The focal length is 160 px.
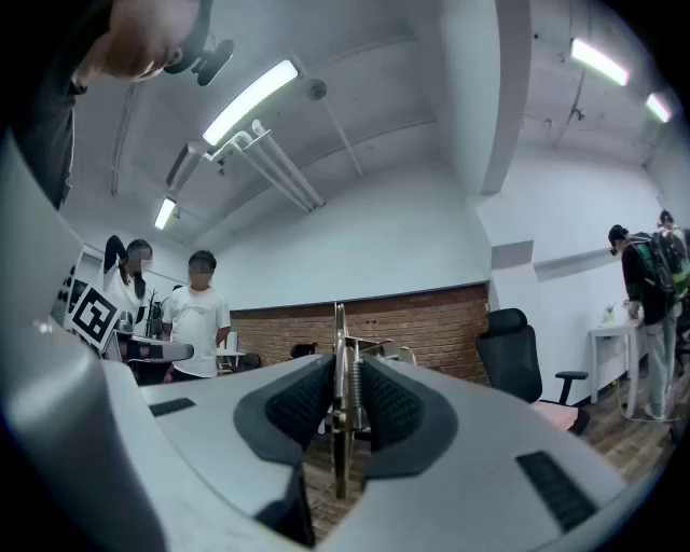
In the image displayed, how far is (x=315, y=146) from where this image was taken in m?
1.67

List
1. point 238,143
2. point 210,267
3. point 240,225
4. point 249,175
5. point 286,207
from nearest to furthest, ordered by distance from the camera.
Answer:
point 210,267 → point 238,143 → point 249,175 → point 286,207 → point 240,225

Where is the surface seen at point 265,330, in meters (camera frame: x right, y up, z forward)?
(-1.128, -0.725, 2.026)

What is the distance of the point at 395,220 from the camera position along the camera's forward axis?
62.30 inches

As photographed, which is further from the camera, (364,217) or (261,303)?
(261,303)

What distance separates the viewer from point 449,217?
4.458 ft

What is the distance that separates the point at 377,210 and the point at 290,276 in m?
1.28

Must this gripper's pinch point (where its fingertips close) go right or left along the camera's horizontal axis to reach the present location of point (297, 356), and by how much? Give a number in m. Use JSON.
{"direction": "left", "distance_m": 0.444}

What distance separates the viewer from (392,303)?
4.876 feet

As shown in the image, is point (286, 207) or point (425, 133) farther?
point (286, 207)

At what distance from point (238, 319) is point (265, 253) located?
119.3 centimetres

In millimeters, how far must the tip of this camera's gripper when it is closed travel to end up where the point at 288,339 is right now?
2002

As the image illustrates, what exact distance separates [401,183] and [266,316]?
2.42m

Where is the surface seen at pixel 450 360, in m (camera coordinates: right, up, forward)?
(0.838, -0.690, 1.136)

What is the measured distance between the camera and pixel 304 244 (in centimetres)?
199.8

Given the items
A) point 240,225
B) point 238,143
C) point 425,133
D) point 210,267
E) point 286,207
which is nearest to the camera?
point 210,267

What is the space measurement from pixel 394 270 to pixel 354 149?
1.51 meters

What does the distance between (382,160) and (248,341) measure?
122.77 inches

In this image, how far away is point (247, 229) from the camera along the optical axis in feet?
9.19

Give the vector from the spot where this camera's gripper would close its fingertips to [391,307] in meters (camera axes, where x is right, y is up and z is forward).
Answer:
(0.409, -0.231, 1.369)

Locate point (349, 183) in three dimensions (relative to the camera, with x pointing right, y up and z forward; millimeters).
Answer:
(16, 1259, 2017)

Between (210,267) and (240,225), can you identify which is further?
(240,225)

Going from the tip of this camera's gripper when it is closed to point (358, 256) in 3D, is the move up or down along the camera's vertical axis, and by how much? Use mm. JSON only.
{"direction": "up", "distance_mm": 267}

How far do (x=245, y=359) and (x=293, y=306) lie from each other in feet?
3.60

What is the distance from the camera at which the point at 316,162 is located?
5.884 feet

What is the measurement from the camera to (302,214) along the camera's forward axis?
2.20 m

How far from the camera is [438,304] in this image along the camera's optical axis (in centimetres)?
131.6
